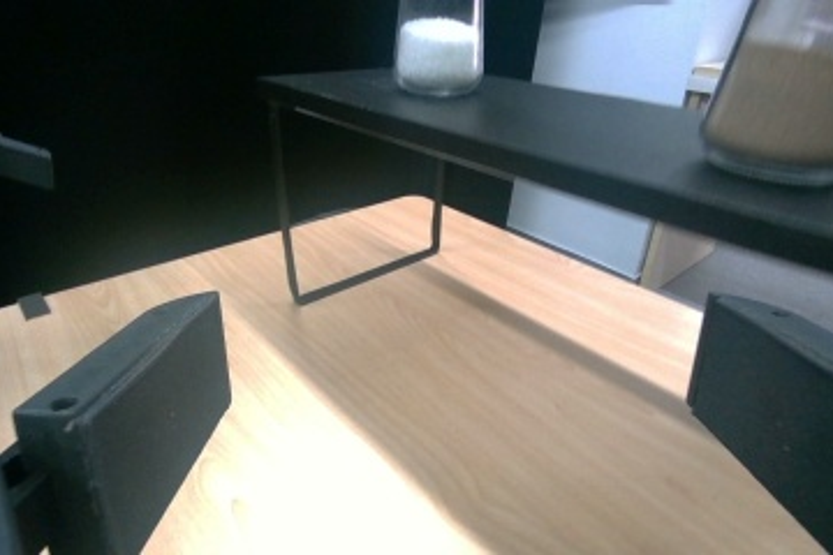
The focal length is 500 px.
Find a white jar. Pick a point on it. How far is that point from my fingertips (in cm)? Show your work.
Where the fingertips would meet: pixel (453, 316), depth ≈ 11.2 cm
White jar: pixel (440, 47), depth ≈ 38.4 cm
Forward = object depth - fingertip depth = 38.4 - 11.2 = 27.2 cm
Right of the fingertips ≈ 1.3 cm
Down from the fingertips ≈ -18.6 cm
Total distance = sqrt(forward^2 + right^2 + down^2) = sqrt(27.2^2 + 1.3^2 + (-18.6)^2) = 33.0 cm
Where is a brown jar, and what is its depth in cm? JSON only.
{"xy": [811, 98], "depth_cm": 21.4}
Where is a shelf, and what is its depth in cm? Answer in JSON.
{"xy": [621, 139], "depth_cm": 29.2}
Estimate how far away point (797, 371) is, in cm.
7.2
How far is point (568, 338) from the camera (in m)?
0.533
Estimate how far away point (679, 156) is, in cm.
26.4
